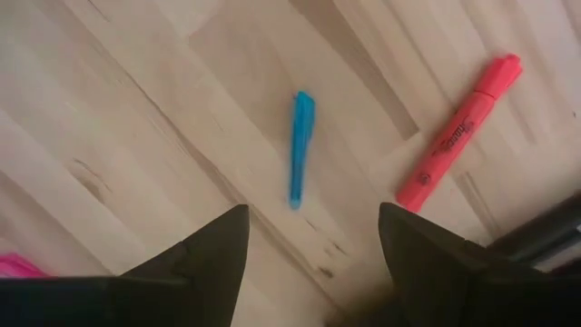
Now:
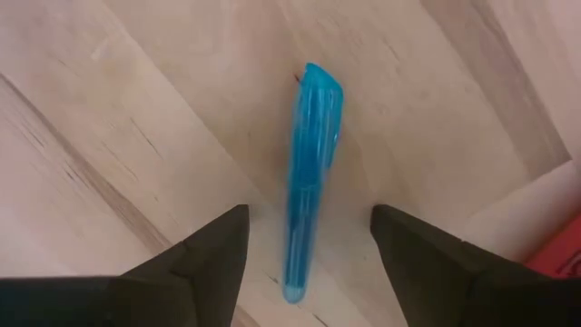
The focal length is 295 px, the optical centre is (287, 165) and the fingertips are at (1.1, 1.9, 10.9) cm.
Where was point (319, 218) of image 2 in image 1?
[307, 165]
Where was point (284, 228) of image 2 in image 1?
[289, 168]
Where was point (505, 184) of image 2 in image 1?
[392, 142]
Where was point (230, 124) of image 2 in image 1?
[262, 119]
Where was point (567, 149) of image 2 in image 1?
[417, 125]
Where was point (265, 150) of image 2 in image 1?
[279, 130]
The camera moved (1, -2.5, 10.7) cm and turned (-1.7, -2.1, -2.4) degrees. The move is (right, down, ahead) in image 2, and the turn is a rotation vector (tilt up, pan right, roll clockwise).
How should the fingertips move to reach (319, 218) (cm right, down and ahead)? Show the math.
Same point in image 1: (307, 165)
Lens distortion: small
With the camera's turn undone = (307, 165) rotated by (1.7, 2.1, 2.4) degrees = (318, 157)
Disparity in y = 157 - 218 = -61 px
Pixels from centre = 157 - 165 = -8 px
Depth = (focal length * move down - pixels from centre * move ahead) / disparity = (295 * (-2.5) - (-8) * 10.7) / (-61) = (-737.5 - (-85.6)) / (-61) = -651.9 / (-61) = 10.7 cm
Right of the camera = (x - centre x) * depth / focal length = (319 - 287) * 10.7 / 295 = 1.2 cm
Down from the camera = (y - centre y) * depth / focal length = (218 - 165) * 10.7 / 295 = 1.9 cm
Offset = (right, down, depth) - fingertips = (1.2, 1.9, 10.7) - (1.1, 1.9, 10.9) = (0.1, 0.0, -0.2) cm
Is that point where the fingertips would close? yes
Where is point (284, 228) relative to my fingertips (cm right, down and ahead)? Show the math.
Same point in image 1: (289, 168)
Lens distortion: small
With the camera's turn undone = (289, 168) rotated by (1.7, 2.1, 2.4) degrees = (300, 160)
Disparity in y = 160 - 228 = -68 px
Pixels from centre = 160 - 165 = -5 px
Depth = (focal length * move down - pixels from centre * move ahead) / disparity = (295 * (-2.5) - (-5) * 10.7) / (-68) = (-737.5 - (-53.5)) / (-68) = -684 / (-68) = 10.1 cm
Right of the camera = (x - centre x) * depth / focal length = (284 - 287) * 10.1 / 295 = -0.1 cm
Down from the camera = (y - centre y) * depth / focal length = (228 - 165) * 10.1 / 295 = 2.2 cm
Offset = (right, down, depth) - fingertips = (-0.1, 2.2, 10.1) - (1.1, 1.9, 10.9) = (-1.2, 0.3, -0.8) cm
Is that point where the fingertips would close? yes
